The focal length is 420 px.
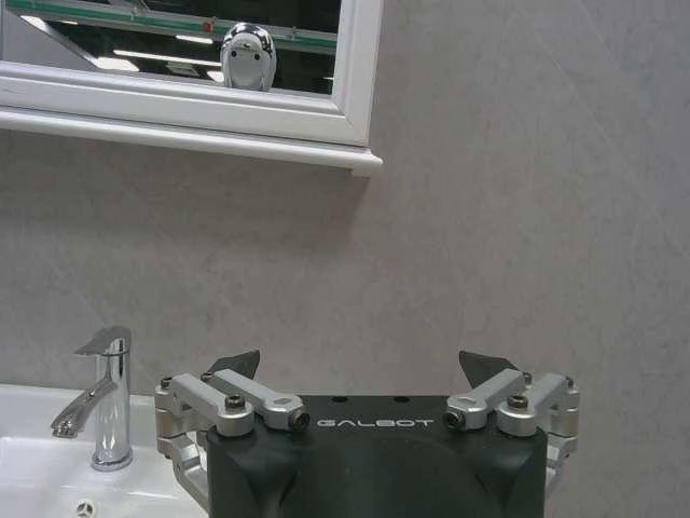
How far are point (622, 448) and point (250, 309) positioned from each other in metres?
0.597

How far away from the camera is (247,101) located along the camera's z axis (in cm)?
45.6

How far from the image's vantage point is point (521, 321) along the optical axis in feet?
1.974

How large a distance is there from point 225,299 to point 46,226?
26.1 centimetres

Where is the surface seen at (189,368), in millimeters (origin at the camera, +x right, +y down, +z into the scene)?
(-220, 157, 618)

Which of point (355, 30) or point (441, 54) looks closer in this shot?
point (355, 30)

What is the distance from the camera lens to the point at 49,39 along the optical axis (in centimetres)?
47.7

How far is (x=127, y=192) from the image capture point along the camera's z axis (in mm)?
572

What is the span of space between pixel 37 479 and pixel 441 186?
2.082ft

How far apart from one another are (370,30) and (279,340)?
1.354ft

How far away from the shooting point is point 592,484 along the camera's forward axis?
2.092 feet

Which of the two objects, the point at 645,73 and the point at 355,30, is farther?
the point at 645,73

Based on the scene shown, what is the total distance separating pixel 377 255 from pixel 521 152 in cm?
23.7

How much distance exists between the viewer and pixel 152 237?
1.910 feet

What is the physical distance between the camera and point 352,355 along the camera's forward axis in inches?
24.09

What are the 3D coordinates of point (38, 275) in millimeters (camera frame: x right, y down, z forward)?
(-417, 20, 580)

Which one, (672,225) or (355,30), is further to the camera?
(672,225)

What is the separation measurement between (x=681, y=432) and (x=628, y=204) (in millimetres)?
358

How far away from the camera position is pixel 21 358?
59.4 cm

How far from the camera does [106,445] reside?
54.8 cm

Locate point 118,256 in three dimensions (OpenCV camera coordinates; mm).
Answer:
(-308, -7, 584)
